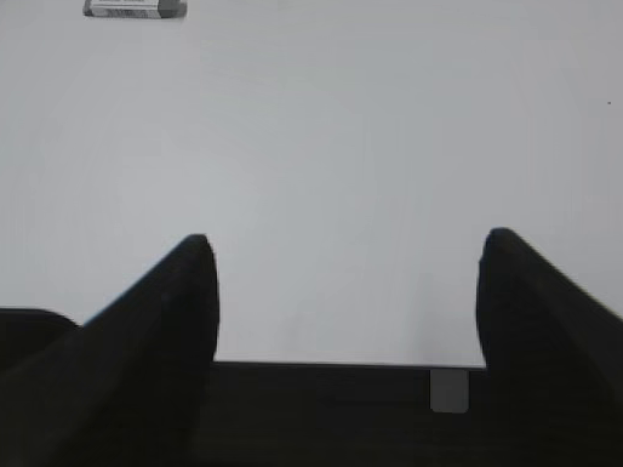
**Question:** to reach the eraser at [135, 4] the gripper should move how much each direction in its frame
[centimeters] Tell me briefly.
**Answer:** Looks like 13.5 centimeters to the left, 0.0 centimeters up and 29.8 centimeters forward.

